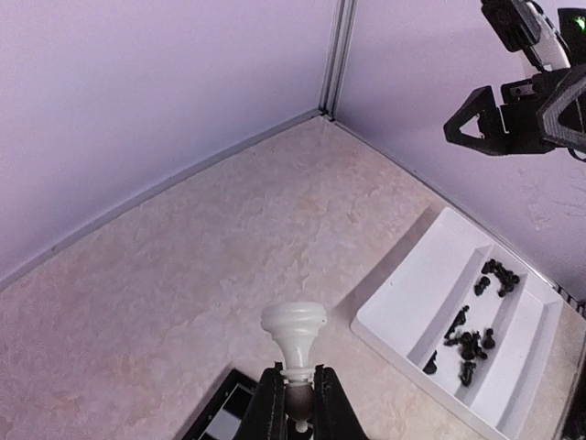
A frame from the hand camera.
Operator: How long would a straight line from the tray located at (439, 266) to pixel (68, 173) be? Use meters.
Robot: About 0.565 meters.
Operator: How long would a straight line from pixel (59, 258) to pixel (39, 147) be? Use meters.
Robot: About 0.168 meters.
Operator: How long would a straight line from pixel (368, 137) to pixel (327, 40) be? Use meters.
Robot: About 0.237 meters.
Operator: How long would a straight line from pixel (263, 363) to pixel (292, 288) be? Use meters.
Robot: About 0.107 meters.
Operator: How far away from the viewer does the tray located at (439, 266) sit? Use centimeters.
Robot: About 45.3 centimeters.
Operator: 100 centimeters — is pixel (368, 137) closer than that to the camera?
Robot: Yes.
